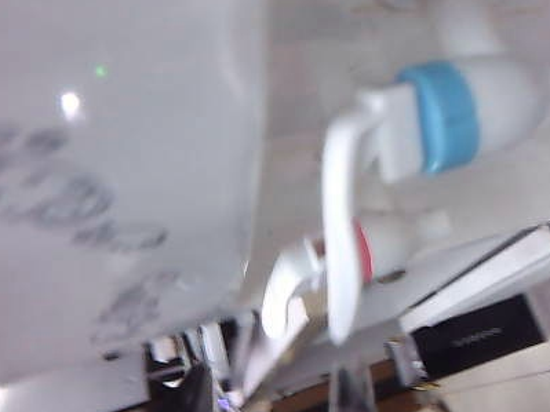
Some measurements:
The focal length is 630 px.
[request] Side offset from my fingertips to the blue-collared tap at pixel 455,112, in mm? Roughly is fine.
[reply] 35 to the right
[request] In the image, to point at the blue-collared tap at pixel 455,112, up or down for the end effector?
[reply] up
[request] At what distance from the camera does the blue-collared tap at pixel 455,112 appear, in mm? Roughly is fine. Leave out the unit.
[reply] 130
